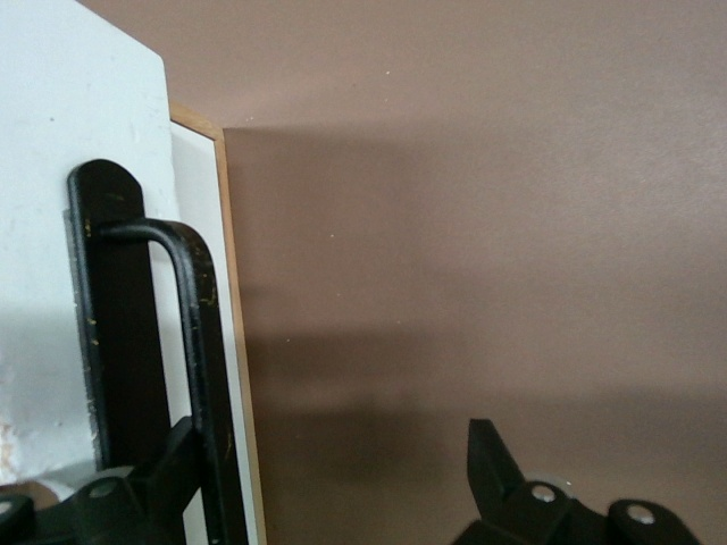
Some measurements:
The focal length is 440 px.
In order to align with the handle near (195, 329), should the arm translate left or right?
left

